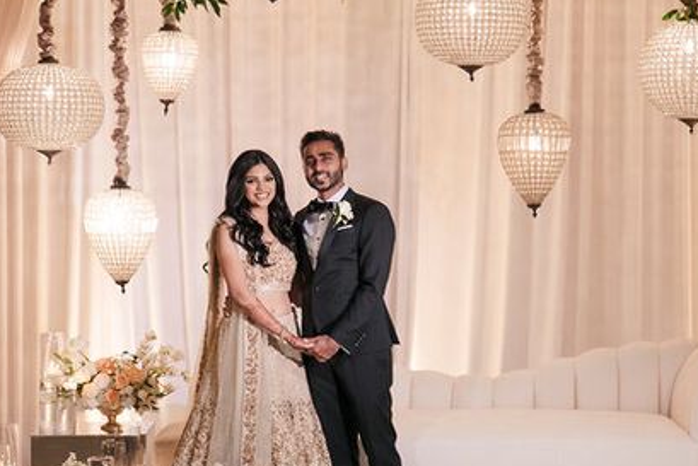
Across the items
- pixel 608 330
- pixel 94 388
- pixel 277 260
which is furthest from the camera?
pixel 608 330

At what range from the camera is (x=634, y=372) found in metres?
7.14

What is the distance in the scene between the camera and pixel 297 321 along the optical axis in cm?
585

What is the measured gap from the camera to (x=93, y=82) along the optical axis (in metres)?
6.59

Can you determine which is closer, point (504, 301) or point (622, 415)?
point (622, 415)

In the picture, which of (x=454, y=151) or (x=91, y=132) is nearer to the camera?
(x=91, y=132)

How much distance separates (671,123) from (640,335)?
1152mm

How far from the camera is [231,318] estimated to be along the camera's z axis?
571 centimetres

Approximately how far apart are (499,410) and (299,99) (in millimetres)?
2416

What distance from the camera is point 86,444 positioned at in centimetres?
672

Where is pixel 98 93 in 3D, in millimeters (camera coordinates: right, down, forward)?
(-1037, -579, 6607)

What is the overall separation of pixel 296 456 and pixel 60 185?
140 inches

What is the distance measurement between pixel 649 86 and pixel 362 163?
2.57 m

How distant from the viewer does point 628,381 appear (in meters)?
7.14

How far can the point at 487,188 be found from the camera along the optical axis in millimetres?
8685

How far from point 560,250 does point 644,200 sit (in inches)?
20.6

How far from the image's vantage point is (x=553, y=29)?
860 centimetres

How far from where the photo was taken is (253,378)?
5.65 meters

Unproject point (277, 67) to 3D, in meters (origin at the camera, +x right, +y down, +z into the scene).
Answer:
(-0.39, -0.90, 8.70)

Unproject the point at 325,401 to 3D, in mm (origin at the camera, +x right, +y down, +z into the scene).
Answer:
(-88, 622, 5875)

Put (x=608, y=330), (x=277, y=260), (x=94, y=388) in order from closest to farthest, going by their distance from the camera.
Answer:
(x=277, y=260)
(x=94, y=388)
(x=608, y=330)

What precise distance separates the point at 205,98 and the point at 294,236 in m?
3.05

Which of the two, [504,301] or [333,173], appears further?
[504,301]
